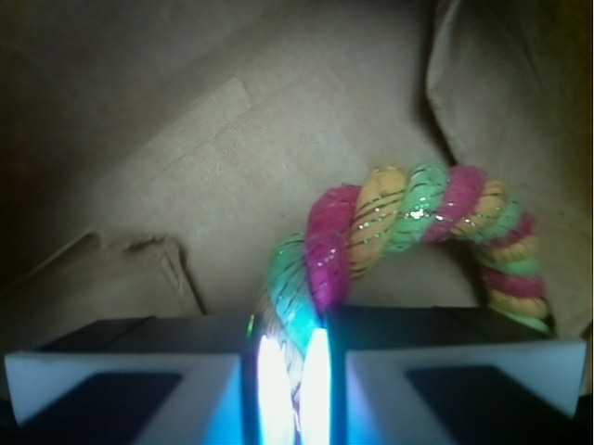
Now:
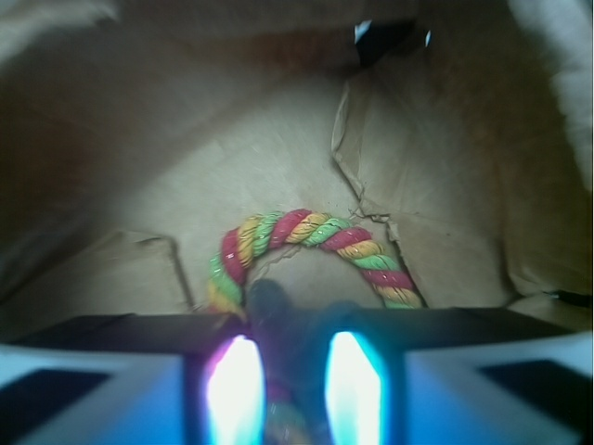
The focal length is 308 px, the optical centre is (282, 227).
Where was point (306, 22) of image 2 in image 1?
out of view
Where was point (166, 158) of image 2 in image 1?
[158, 108]
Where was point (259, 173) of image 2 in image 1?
[306, 131]
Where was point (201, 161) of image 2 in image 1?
[215, 114]
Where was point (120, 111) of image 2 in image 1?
[76, 21]
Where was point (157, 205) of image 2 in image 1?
[148, 186]
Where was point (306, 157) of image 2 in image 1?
[376, 104]
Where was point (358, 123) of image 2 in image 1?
[452, 53]
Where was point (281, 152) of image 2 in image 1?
[338, 97]
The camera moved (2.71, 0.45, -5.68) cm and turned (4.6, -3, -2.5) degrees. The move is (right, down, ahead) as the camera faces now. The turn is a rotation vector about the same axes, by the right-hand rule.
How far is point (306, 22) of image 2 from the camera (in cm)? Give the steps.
Match in image 1: out of view, so can't triangulate
Depth by eye: about 11.3 cm
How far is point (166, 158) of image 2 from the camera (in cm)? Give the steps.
Match in image 1: (158, 108)
Lens distortion: small
With the camera's turn undone = (158, 108) rotated by (-4.6, 3, 2.5) degrees = (184, 133)
Shift in y = 133 - 158 = -25 px
Pixels from centre = 133 - 227 = -94 px
Depth = (focal length * move down - pixels from centre * move ahead) / shift = (308 * 0.45 - (-94) * (-5.68)) / (-25) = (138.6 - 533.92) / (-25) = -395.32 / (-25) = 15.8 cm
